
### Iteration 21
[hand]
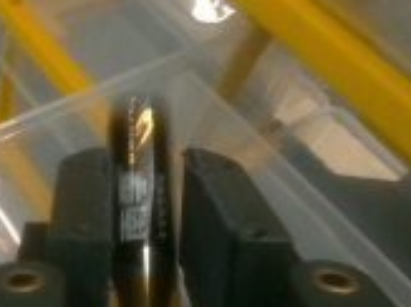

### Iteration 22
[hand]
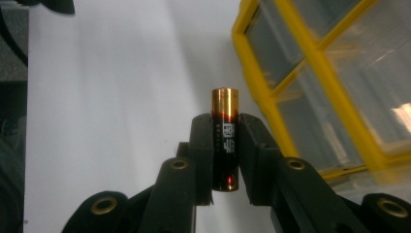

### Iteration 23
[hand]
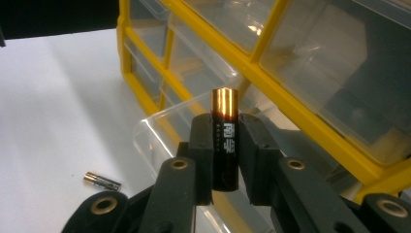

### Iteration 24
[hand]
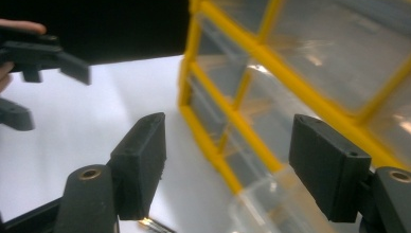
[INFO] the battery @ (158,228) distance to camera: 29 centimeters
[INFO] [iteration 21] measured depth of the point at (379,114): 15 centimeters
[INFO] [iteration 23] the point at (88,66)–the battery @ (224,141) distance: 43 centimeters
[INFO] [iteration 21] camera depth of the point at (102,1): 22 centimeters
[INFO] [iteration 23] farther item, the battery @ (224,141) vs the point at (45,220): the point at (45,220)
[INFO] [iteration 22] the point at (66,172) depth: 21 centimeters
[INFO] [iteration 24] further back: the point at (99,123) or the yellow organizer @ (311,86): the point at (99,123)
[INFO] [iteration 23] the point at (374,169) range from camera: 13 centimeters
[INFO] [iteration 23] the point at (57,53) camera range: 43 centimeters
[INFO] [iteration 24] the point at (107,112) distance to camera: 41 centimeters
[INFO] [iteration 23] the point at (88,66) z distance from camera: 43 centimeters
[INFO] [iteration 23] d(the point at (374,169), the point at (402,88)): 5 centimeters
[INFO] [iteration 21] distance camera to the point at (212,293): 8 centimeters
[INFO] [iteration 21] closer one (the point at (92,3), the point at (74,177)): the point at (74,177)
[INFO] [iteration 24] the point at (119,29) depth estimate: 51 centimeters
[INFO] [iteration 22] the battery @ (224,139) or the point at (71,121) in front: the battery @ (224,139)
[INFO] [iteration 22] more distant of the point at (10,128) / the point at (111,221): the point at (10,128)
